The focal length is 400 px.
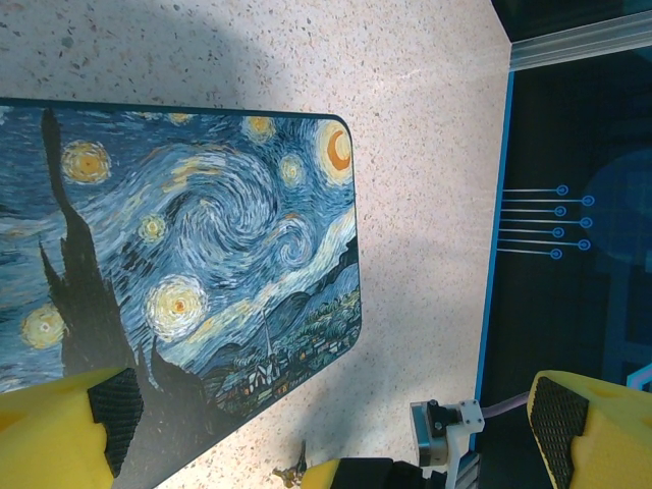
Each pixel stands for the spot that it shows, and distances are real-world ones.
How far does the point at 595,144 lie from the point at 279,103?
62.2cm

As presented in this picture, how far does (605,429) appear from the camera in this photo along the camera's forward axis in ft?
0.22

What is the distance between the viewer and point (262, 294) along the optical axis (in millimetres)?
170

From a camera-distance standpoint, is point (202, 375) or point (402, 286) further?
point (402, 286)

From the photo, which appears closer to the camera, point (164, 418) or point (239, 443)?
point (164, 418)

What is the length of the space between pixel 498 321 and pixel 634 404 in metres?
0.70

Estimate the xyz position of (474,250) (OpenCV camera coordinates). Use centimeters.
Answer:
(22.8, 0.9, 60.9)

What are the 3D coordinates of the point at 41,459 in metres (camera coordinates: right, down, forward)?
(-0.047, 0.036, 0.065)

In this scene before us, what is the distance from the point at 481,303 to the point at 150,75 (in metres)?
0.60

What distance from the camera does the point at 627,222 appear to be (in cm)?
61.8

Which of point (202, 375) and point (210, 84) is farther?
point (210, 84)

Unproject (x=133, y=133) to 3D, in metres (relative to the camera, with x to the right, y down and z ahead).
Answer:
(-0.060, -0.034, 0.123)

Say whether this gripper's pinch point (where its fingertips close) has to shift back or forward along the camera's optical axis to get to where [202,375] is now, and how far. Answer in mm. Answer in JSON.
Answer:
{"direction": "forward", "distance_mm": 56}

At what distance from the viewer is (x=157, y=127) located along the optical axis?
0.13 m

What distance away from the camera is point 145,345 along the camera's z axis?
0.430 feet

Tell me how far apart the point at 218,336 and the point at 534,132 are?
2.448 ft

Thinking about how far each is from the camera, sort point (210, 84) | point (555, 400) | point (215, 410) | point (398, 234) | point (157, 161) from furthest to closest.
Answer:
1. point (398, 234)
2. point (210, 84)
3. point (215, 410)
4. point (157, 161)
5. point (555, 400)

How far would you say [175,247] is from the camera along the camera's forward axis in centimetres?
13.7

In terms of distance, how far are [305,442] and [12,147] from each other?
0.962 ft

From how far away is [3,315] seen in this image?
0.330ft

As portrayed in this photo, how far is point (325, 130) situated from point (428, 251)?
0.32 m

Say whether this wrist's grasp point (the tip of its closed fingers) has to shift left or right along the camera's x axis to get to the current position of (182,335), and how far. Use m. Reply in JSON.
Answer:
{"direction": "left", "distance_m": 0.052}

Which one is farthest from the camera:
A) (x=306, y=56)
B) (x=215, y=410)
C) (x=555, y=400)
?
(x=306, y=56)

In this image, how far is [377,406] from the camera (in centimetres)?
40.5

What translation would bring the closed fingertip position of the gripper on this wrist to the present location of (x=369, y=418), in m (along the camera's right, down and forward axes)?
(0.042, 0.140, 0.303)

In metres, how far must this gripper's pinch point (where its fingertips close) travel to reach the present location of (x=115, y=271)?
0.08

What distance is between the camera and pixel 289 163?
17.7cm
